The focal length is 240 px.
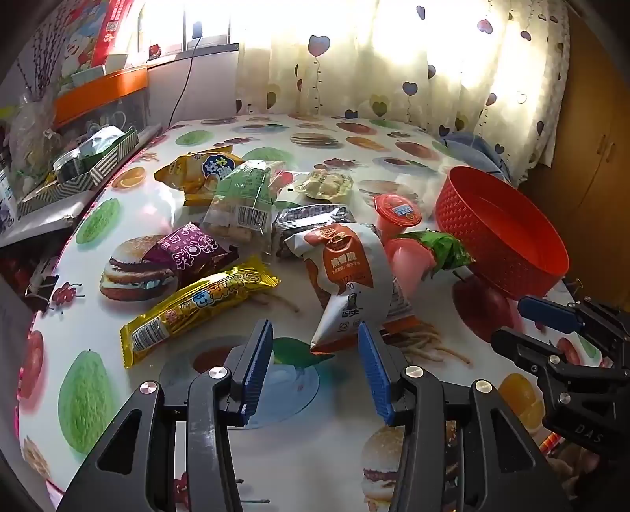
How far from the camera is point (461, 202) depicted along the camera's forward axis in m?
0.206

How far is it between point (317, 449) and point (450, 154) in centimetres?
57.9

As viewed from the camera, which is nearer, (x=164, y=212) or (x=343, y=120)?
(x=164, y=212)

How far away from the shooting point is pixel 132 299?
0.159 metres

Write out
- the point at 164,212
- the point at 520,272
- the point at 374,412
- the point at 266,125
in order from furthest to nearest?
the point at 266,125, the point at 164,212, the point at 520,272, the point at 374,412

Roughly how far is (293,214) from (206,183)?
99mm

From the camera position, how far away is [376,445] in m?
0.112

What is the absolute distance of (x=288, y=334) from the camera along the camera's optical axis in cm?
16.0

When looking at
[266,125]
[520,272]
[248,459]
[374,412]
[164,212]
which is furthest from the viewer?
[266,125]

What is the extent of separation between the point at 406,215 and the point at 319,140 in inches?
11.08

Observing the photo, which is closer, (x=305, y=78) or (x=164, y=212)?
(x=164, y=212)

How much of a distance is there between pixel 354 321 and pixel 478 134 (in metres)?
0.931

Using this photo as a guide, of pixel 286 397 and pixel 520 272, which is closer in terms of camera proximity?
pixel 286 397

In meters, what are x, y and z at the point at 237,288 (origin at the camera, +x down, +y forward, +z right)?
(0.016, 0.160, -0.052)

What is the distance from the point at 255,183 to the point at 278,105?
48.4 cm

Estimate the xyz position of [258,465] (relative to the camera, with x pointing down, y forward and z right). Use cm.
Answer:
(11.3, 10.0, -3.1)

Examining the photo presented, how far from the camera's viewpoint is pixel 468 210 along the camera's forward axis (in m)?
0.197

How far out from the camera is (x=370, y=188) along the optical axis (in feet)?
0.972

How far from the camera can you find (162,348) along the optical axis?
139mm

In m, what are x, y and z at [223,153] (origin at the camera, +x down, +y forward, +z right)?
(-0.117, 0.223, -0.093)

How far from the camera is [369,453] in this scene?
0.109m

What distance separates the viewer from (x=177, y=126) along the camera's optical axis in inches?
17.74

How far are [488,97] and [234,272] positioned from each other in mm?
947
